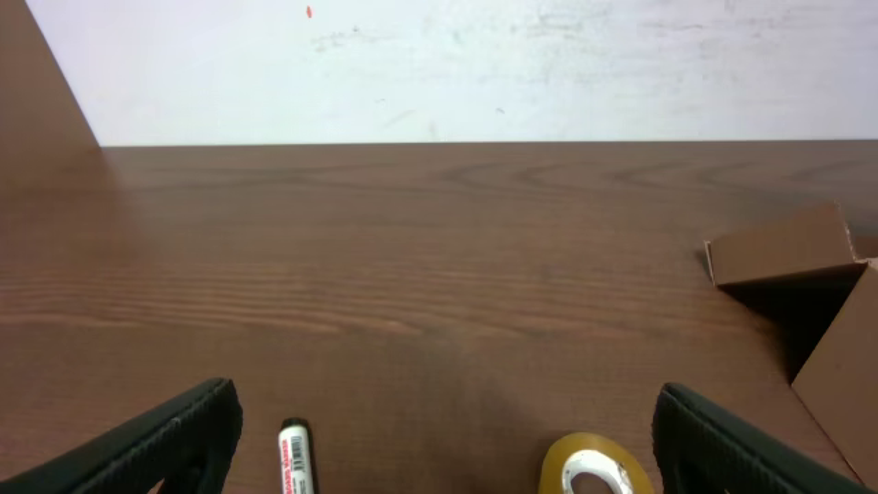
(1) how much do i slide the jaws over and up or down so they're lined up on the white cylindrical whiteboard marker at column 294, row 438
Solution: Left by 8.3cm, then down by 13.5cm
(2) From the camera, how far is the white cylindrical whiteboard marker at column 294, row 438?
Solution: 25.0cm
